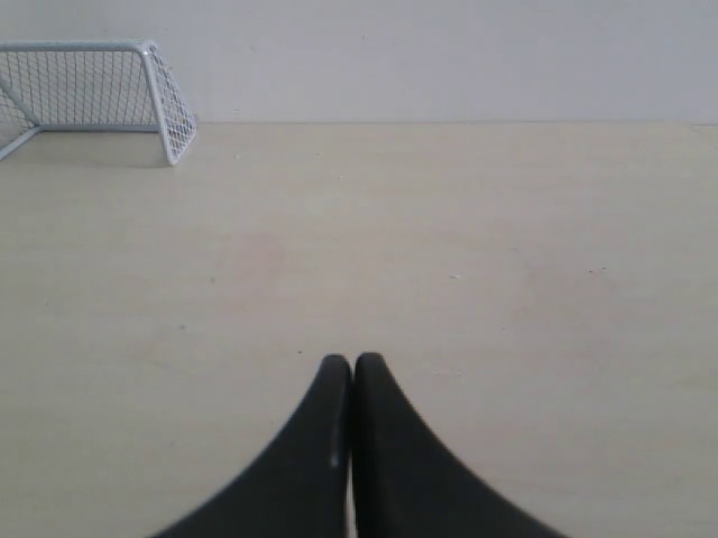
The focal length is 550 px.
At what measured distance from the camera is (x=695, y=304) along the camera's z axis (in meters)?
0.391

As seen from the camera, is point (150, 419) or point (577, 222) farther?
point (577, 222)

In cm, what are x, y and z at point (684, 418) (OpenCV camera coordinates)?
(18.3, 9.6, 31.3)

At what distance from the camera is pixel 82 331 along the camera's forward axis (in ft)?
1.239

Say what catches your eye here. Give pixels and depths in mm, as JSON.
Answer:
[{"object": "goal", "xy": [101, 99], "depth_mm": 649}]

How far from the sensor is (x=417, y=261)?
0.437 meters

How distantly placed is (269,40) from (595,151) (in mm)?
377

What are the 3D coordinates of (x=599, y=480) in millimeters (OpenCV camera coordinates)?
(122, 118, 281)

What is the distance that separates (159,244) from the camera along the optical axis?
46.1cm

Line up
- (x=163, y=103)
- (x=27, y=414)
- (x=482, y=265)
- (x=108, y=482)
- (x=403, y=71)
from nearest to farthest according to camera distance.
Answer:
(x=108, y=482) < (x=27, y=414) < (x=482, y=265) < (x=163, y=103) < (x=403, y=71)

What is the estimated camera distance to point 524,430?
0.306m

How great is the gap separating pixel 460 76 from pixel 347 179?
0.646 ft

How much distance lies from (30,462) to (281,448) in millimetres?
280

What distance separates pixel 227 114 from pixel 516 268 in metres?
0.419

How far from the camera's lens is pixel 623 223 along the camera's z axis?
1.566ft

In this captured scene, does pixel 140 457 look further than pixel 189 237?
No

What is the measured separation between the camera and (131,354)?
35.7cm

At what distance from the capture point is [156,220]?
49.3cm
